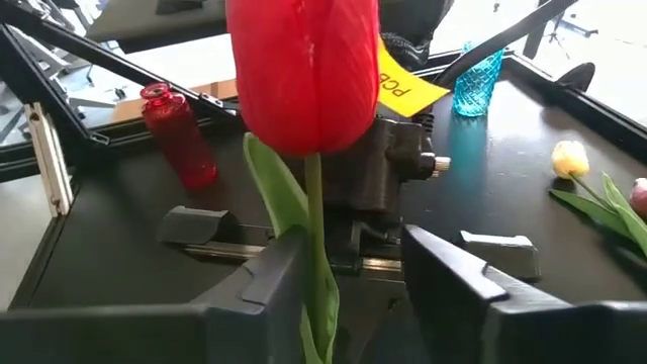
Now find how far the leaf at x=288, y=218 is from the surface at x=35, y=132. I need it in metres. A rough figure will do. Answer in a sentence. The distance from the surface at x=35, y=132 to the leaf at x=288, y=218 is 0.50 m.
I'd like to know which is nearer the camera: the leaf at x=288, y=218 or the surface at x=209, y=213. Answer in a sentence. For the leaf at x=288, y=218 versus the surface at x=209, y=213, closer to the camera is the leaf at x=288, y=218.
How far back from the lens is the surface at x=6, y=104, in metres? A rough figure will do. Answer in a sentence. Measured from the camera, the surface at x=6, y=104 is 2.35 m away.
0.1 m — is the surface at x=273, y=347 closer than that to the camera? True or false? True.
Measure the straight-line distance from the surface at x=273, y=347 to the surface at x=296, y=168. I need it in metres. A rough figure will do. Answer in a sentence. A string stretched from the surface at x=273, y=347 to the surface at x=296, y=168 would measure 0.06 m.
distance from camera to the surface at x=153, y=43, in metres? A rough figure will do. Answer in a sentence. In camera coordinates, the surface at x=153, y=43 has a depth of 0.78 m.
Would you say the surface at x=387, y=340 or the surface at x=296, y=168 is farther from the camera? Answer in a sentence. From the camera's viewpoint, the farther of the surface at x=387, y=340 and the surface at x=296, y=168 is the surface at x=387, y=340.
